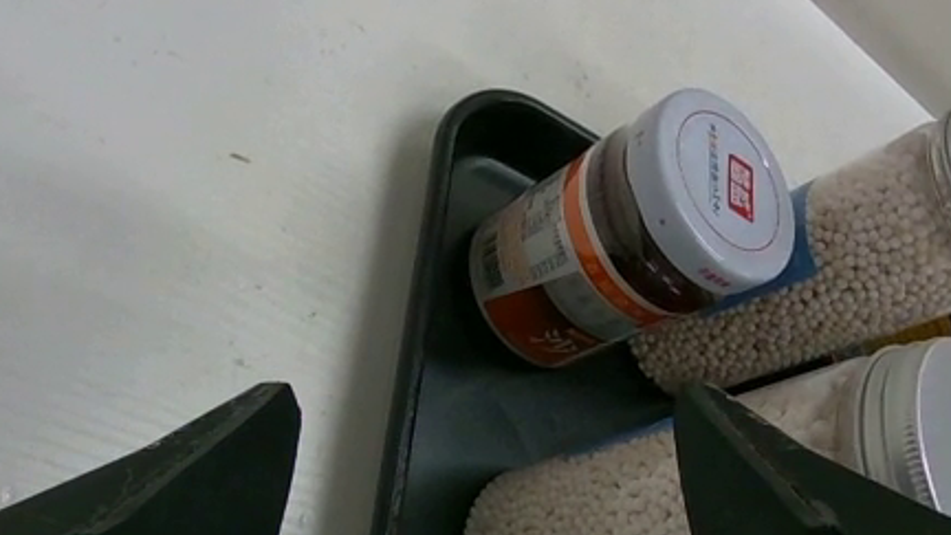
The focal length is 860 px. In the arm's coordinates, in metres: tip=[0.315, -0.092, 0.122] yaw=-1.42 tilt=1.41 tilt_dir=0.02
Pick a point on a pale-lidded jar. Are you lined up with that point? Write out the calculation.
Pale-lidded jar: pixel (670, 219)
Going straight down, the gripper lands at: (232, 519)
Gap right in the image ~ 0.071 m
Gap up in the image ~ 0.073 m
Image right, in the arm's axes = (cos(yaw), sin(yaw)) = (cos(-1.42), sin(-1.42)) = (0.150, -0.989)
Image up, in the arm's axes = (-sin(yaw), cos(yaw)) = (0.989, 0.150)
Move = gap right * image right + gap up * image up = 0.071 * (0.150, -0.989) + 0.073 * (0.989, 0.150) = (0.083, -0.059) m
New position = tip + move = (0.315, -0.092) + (0.083, -0.059) = (0.398, -0.151) m
Length of the move = sqrt(0.083**2 + (-0.059)**2) = 0.102 m
Lined up (within 0.02 m)? 0.102 >= 0.02, so no
